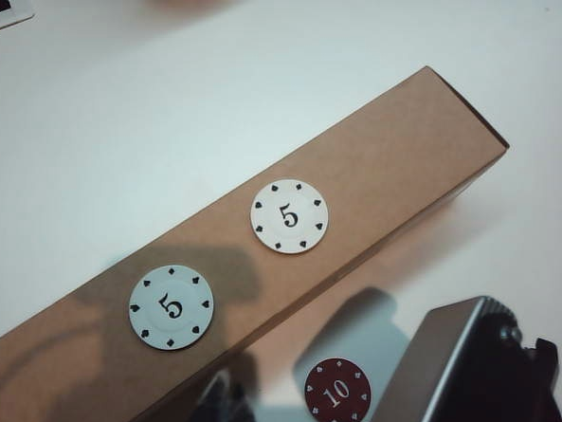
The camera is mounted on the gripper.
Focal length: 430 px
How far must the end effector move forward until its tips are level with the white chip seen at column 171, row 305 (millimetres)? 91
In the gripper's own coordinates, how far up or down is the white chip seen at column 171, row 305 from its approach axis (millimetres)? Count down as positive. 48
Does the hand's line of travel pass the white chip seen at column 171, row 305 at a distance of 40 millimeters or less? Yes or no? no
